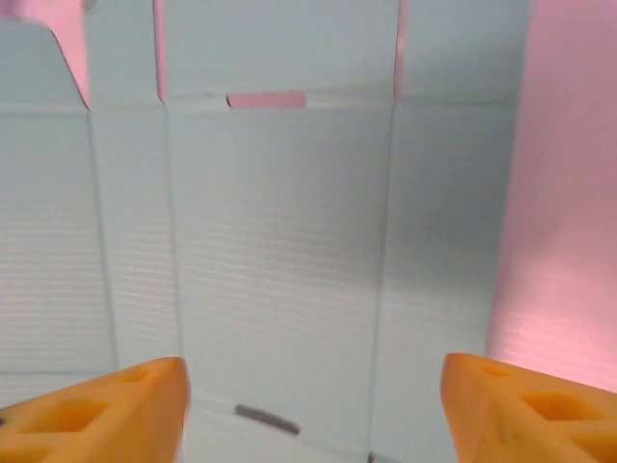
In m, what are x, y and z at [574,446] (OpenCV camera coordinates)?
(0.039, 0.032, 0.056)

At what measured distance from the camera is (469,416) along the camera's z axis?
0.08 metres

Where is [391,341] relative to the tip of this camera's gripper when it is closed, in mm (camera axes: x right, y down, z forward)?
(33, 11, 65)

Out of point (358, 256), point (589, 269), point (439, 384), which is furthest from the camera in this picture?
point (358, 256)

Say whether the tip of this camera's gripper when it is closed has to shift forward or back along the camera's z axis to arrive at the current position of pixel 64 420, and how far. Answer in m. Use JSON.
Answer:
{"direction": "back", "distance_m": 0.024}

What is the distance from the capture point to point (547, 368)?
0.13 meters

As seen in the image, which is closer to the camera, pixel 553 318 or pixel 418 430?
pixel 553 318

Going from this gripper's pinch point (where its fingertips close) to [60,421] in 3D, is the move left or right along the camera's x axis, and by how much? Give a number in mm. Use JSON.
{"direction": "left", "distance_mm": 47}

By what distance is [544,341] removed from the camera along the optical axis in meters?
0.13

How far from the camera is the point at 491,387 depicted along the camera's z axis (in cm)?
7.3

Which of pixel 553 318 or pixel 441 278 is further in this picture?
pixel 441 278

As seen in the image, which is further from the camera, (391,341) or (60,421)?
(391,341)

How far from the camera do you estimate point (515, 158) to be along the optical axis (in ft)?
0.44

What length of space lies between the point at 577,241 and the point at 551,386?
73mm

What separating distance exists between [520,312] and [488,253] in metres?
0.02

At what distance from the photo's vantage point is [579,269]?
12.4 cm

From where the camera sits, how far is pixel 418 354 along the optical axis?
15.2 cm

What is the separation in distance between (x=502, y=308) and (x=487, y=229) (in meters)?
0.03

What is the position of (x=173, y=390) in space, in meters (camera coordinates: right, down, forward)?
(-0.031, 0.036, 0.085)

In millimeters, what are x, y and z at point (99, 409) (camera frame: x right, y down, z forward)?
(-39, 33, 70)

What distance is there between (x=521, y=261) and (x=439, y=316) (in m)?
0.04

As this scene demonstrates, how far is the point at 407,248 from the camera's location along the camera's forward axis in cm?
15.8

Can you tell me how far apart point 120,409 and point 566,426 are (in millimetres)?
75

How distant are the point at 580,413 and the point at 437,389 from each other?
0.271 ft

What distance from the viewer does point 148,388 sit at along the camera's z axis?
2.95 inches

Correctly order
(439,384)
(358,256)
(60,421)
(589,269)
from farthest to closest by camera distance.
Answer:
(358,256) > (439,384) > (589,269) > (60,421)

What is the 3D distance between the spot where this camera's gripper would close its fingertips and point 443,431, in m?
0.08
